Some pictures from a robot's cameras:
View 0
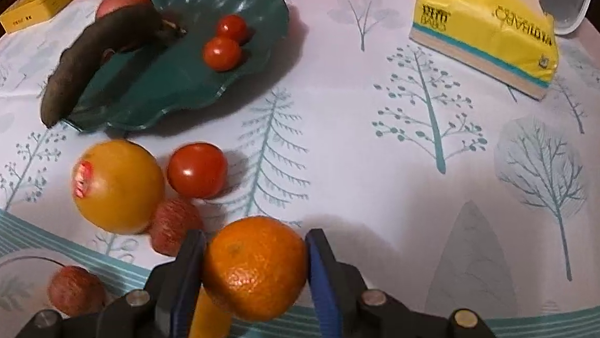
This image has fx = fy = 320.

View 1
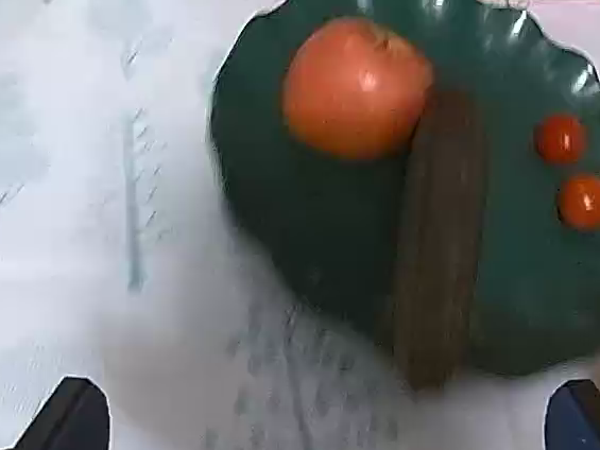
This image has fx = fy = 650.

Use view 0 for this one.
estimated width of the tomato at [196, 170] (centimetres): 3.6
